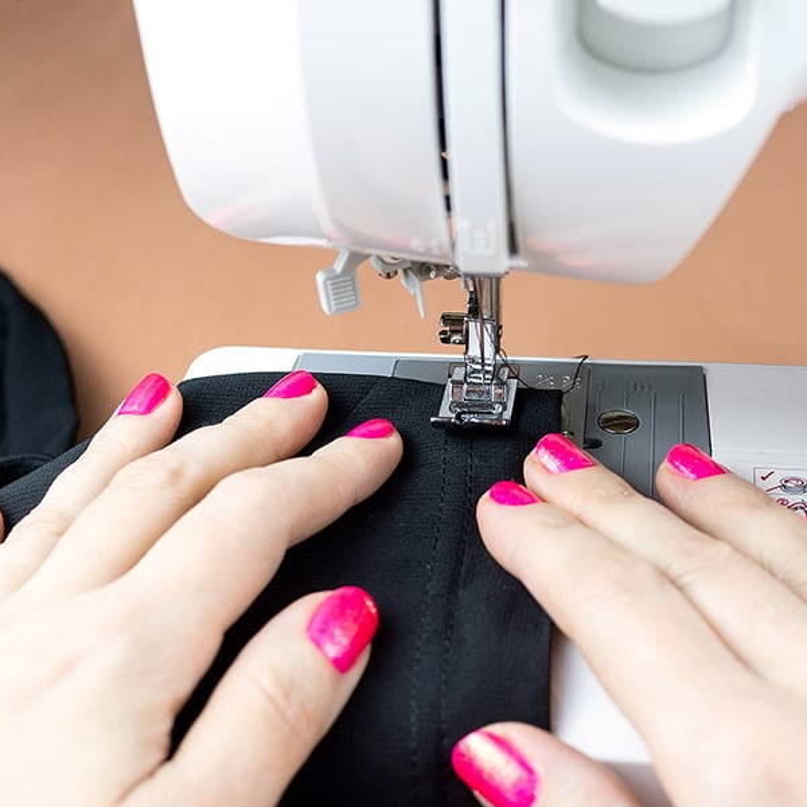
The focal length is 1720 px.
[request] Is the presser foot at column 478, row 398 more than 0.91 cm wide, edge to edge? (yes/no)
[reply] yes
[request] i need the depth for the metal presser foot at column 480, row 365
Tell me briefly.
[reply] Roughly 37.6 cm from the viewpoint.
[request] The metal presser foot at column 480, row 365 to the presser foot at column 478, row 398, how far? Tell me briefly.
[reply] Looks like 0.7 cm.
